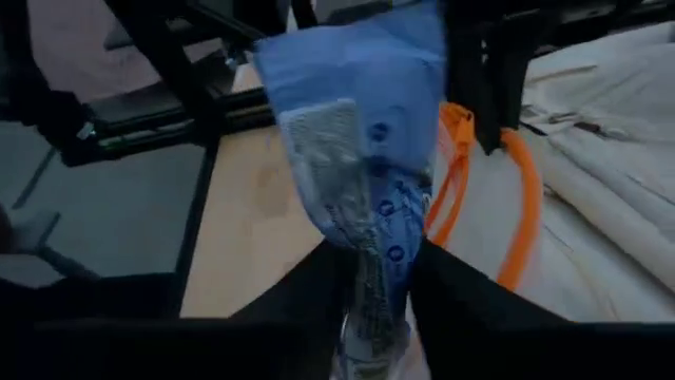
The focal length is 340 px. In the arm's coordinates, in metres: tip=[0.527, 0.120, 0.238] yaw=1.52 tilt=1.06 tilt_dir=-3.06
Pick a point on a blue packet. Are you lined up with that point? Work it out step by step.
Blue packet: pixel (359, 148)
Where the gripper would land, going straight down: (372, 250)
Gap right in the picture ≈ 0.004 m
Gap up in the picture ≈ 0.002 m
Picture right, in the arm's axes = (cos(yaw), sin(yaw)) = (cos(1.52), sin(1.52)) = (0.051, 0.999)
Picture up, in the arm's axes = (-sin(yaw), cos(yaw)) = (-0.999, 0.051)
Move = gap right × picture right + gap up × picture up = 0.004 × (0.051, 0.999) + 0.002 × (-0.999, 0.051) = (-0.002, 0.004) m
Goal = tip + move = (0.527, 0.120) + (-0.002, 0.004) = (0.525, 0.124) m
Distance to move = √((-0.002)² + 0.004²) = 0.004 m
Lined up (within 0.02 m)? 0.004 < 0.02, so yes
